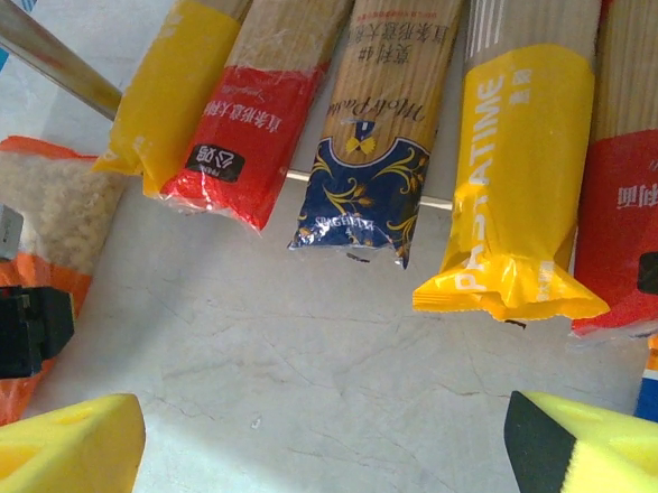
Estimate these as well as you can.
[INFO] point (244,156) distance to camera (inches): 11.3
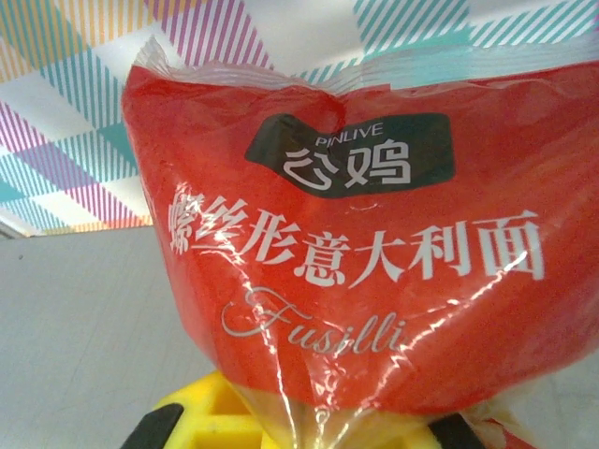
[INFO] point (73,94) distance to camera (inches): 16.8
